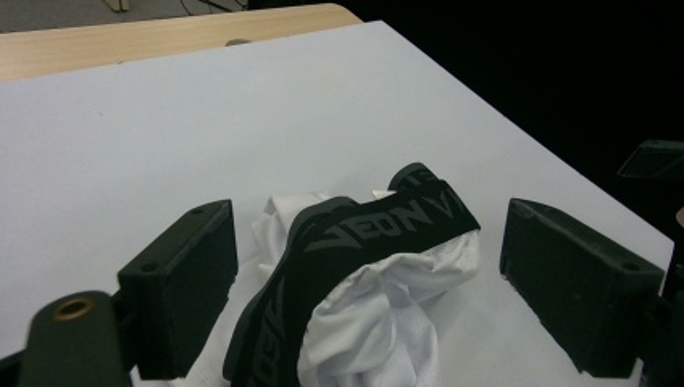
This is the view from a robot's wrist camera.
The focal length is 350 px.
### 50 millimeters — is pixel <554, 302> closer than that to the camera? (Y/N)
N.

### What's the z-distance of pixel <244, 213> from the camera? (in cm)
27.7 centimeters.

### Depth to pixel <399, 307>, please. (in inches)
8.5 inches.

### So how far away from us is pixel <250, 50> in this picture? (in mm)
419 millimeters.

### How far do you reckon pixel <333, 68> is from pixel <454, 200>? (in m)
0.305 meters.

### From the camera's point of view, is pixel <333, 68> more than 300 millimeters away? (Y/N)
Y.

